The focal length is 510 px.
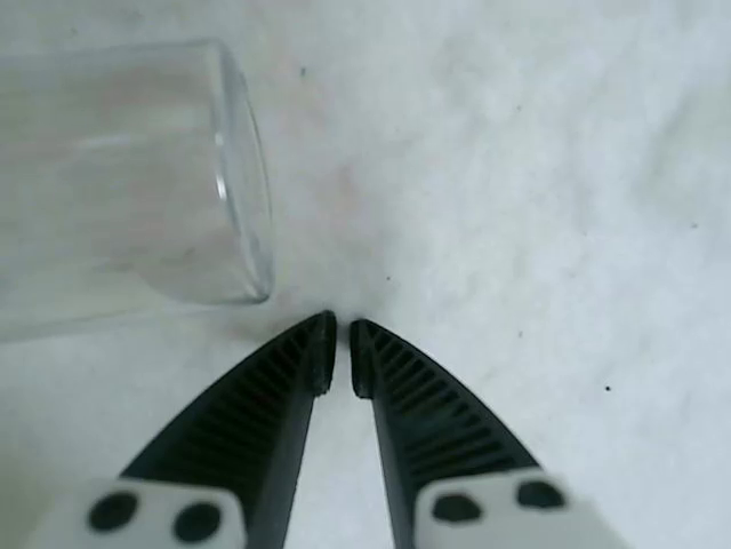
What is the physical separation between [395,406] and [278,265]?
0.057 metres

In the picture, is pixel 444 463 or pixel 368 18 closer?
pixel 444 463

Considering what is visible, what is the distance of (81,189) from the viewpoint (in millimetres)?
125

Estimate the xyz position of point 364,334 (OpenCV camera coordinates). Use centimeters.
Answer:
(-0.3, 1.5, 13.1)

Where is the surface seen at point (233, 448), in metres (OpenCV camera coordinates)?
(-0.025, 0.031, 0.092)

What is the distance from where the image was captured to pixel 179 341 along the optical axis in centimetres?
14.5

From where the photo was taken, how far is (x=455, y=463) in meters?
0.088

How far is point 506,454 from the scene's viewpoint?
90 mm

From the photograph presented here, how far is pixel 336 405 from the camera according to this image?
0.512 ft

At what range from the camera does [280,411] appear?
10.3 centimetres

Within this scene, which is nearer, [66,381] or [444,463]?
[444,463]

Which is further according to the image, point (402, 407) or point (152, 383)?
point (152, 383)

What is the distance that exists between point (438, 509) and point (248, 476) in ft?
0.107

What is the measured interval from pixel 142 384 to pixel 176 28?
0.095 m

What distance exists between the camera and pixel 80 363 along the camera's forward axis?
143mm

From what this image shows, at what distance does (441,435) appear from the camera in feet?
0.308

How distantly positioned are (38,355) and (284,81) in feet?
0.325

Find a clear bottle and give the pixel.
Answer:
[127, 184]
